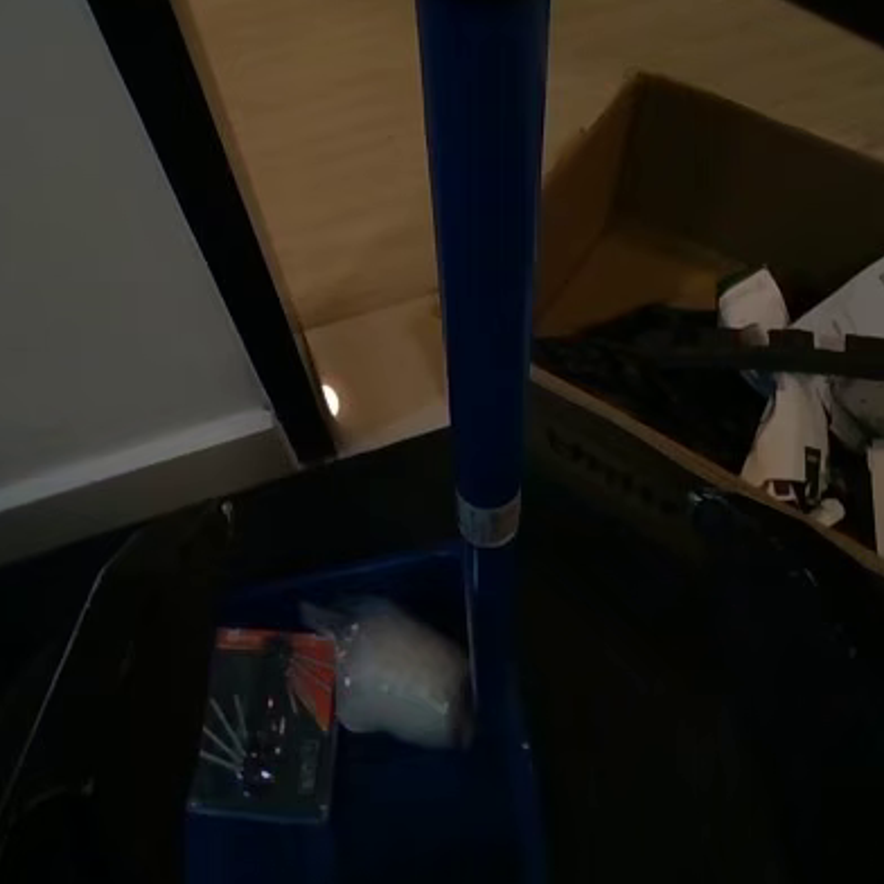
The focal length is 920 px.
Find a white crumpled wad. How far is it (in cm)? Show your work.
Pixel: (402, 677)
Opposite edges: (385, 598), (385, 734)
Span in pixels = 734 - 598 = 136 px
True span: about 8.6 cm
Distance = focal length * true span / span in pixels = 920 * 8.6 / 136 = 58.2 cm
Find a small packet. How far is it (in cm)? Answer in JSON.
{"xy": [264, 720], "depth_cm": 61.6}
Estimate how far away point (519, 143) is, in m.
0.129
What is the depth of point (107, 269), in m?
0.517
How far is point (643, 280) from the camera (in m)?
0.787
